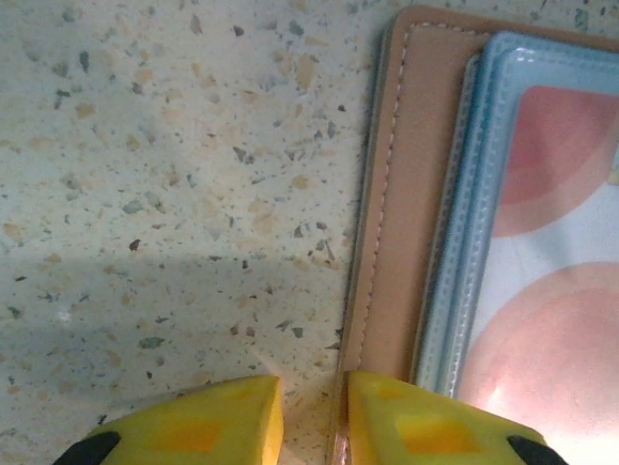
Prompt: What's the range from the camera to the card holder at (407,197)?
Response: around 0.083 meters

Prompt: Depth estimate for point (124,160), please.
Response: around 0.073 meters

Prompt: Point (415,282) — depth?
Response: around 0.087 meters

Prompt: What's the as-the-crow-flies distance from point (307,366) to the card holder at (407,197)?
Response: around 0.042 meters

